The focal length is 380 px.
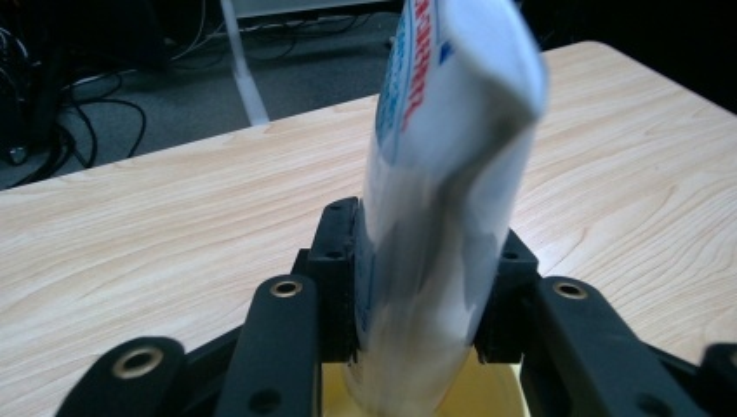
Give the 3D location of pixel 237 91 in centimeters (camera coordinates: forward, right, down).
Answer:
(151.6, -53.0, -47.4)

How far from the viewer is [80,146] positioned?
1278mm

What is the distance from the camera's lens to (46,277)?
0.256 meters

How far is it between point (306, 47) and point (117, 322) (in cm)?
176.1

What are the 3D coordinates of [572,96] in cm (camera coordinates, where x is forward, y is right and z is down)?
(42.7, 23.2, -12.8)

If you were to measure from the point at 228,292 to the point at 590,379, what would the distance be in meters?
0.242

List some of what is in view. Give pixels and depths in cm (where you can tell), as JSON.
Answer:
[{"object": "yellow mug", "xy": [496, 391]}, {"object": "tube", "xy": [444, 200], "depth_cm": 5.5}]

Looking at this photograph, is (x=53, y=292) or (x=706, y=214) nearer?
(x=53, y=292)

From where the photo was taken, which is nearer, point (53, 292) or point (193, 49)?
point (53, 292)

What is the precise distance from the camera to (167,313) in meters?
0.244

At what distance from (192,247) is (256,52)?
5.503ft

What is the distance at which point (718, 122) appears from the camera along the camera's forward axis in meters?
0.406

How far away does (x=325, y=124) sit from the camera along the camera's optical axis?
0.377 m

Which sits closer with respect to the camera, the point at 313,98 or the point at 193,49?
the point at 313,98

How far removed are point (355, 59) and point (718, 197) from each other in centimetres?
159.2

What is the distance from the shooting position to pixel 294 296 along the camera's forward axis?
0.230ft

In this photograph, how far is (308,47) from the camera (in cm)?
178.4

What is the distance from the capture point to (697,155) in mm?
369
